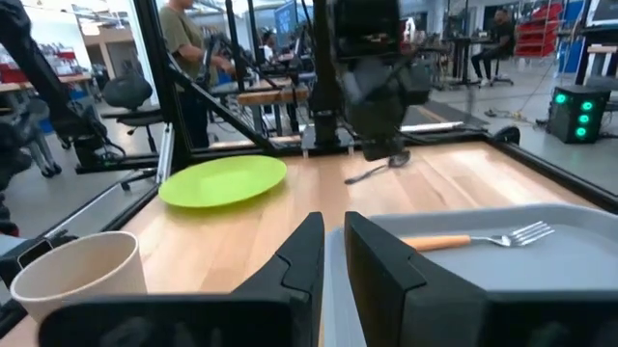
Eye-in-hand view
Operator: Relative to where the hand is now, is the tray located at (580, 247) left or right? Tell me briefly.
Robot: To center on the tray located at (580, 247), the arm must translate right.
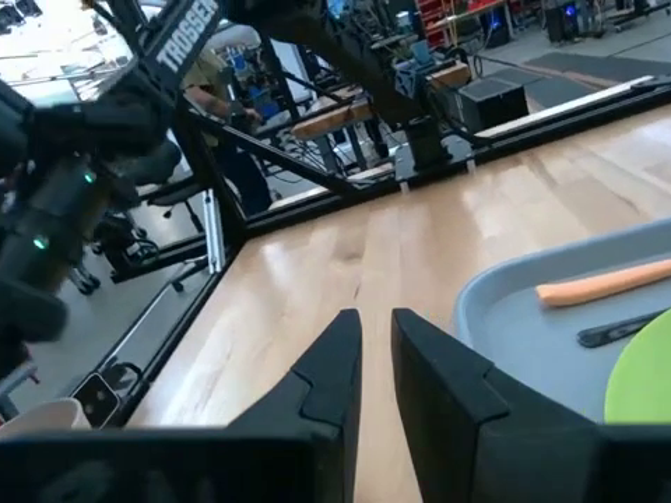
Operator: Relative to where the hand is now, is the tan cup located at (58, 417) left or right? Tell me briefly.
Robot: To center on the tan cup located at (58, 417), the arm must translate left.
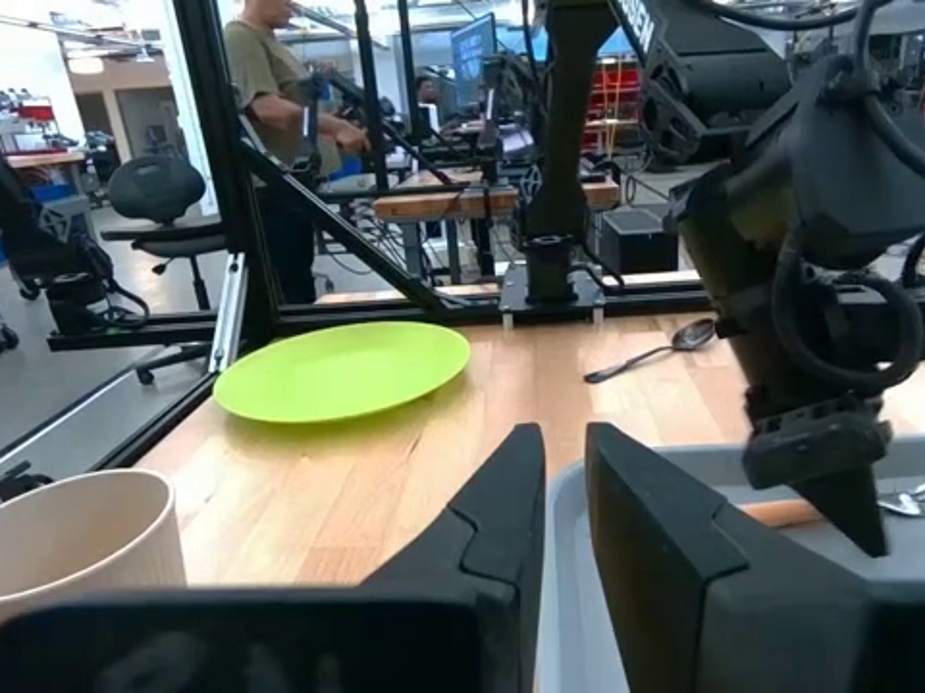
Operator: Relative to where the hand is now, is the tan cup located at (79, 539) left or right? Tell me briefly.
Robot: To center on the tan cup located at (79, 539), the arm must translate left.
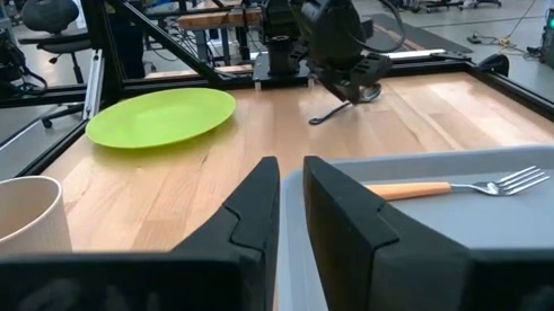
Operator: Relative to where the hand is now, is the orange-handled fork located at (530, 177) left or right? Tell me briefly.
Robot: To center on the orange-handled fork located at (530, 177), the arm must translate right.
